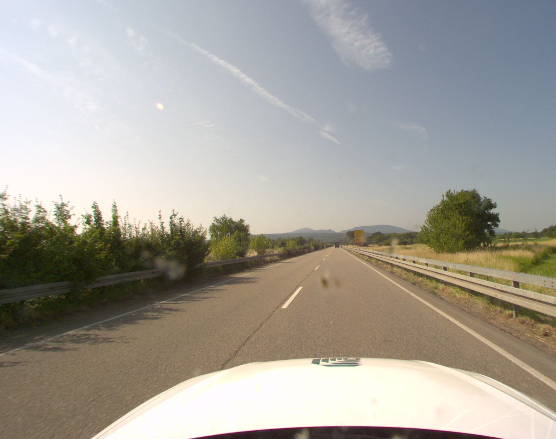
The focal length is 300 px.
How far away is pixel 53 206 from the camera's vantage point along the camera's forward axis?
30.9ft

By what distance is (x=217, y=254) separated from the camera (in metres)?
19.6

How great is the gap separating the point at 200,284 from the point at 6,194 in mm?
6668

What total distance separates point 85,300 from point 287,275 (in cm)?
846

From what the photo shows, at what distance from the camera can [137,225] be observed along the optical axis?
11567mm

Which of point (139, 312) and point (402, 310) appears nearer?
point (402, 310)

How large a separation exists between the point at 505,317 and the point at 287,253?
3608 cm

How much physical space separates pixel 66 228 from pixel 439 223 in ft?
124

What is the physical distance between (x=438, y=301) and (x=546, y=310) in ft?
10.5

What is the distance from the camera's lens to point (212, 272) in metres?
17.5

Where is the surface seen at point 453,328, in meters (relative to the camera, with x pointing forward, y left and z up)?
(4.76, -3.13, -1.91)

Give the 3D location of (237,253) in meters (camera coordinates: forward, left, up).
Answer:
(22.78, 2.70, -2.50)

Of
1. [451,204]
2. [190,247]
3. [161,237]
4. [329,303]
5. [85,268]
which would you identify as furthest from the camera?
[451,204]

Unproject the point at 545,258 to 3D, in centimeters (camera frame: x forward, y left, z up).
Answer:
(3099, -3247, -449)

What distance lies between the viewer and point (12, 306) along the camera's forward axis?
7455 mm

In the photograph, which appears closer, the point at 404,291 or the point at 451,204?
the point at 404,291

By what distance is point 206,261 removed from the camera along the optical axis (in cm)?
1697

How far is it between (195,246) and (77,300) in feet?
18.8

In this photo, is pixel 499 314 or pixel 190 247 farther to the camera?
pixel 190 247

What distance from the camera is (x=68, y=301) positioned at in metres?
8.74

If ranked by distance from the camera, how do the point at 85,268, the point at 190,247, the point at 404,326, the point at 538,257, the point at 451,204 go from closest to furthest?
the point at 404,326 → the point at 85,268 → the point at 190,247 → the point at 538,257 → the point at 451,204

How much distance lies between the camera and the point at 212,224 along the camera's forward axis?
272 ft

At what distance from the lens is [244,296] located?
9.51m
